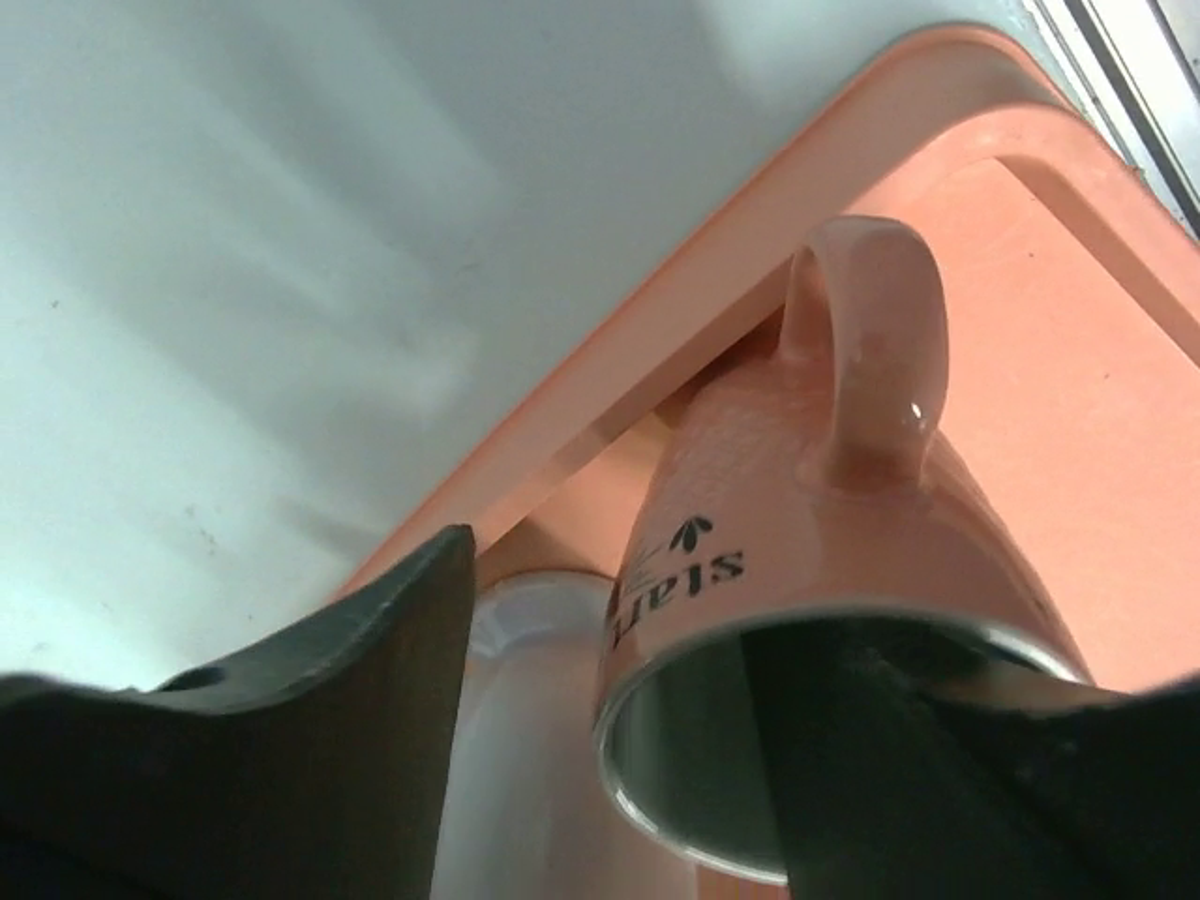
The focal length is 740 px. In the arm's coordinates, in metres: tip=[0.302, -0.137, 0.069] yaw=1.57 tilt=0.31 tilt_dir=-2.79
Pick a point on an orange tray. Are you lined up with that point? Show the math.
Orange tray: pixel (617, 377)
Spot straight below the gripper: (623, 426)
Offset right in the picture ≈ 0.000 m
Offset up in the picture ≈ 0.023 m
Picture right, in the arm's axes = (cos(yaw), sin(yaw)) = (cos(1.57), sin(1.57)) = (0.001, 1.000)
Picture up, in the arm's axes = (-sin(yaw), cos(yaw)) = (-1.000, 0.001)
Move = offset right * picture right + offset up * picture up = 0.000 * (0.001, 1.000) + 0.023 * (-1.000, 0.001) = (-0.023, 0.000) m
New position = tip + move = (0.302, -0.137) + (-0.023, 0.000) = (0.279, -0.137) m
Length of the move = sqrt((-0.023)^2 + 0.000^2) = 0.023 m
Lined up (within 0.02 m)? 0.023 >= 0.02, so no
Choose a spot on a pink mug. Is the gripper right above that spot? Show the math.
Pink mug: pixel (827, 507)
Spot straight below the gripper: (623, 426)
Offset right in the picture ≈ 0.033 m
Offset up in the picture ≈ 0.040 m (measured parallel to the ground, though from here the point appears below the landing spot)
Picture right, in the arm's axes = (cos(yaw), sin(yaw)) = (cos(1.57), sin(1.57)) = (0.001, 1.000)
Picture up, in the arm's axes = (-sin(yaw), cos(yaw)) = (-1.000, 0.001)
Move = offset right * picture right + offset up * picture up = 0.033 * (0.001, 1.000) + 0.040 * (-1.000, 0.001) = (-0.040, 0.033) m
New position = tip + move = (0.302, -0.137) + (-0.040, 0.033) = (0.262, -0.104) m
Length of the move = sqrt((-0.040)^2 + 0.033^2) = 0.052 m
Lined up (within 0.02 m)? 0.052 >= 0.02, so no
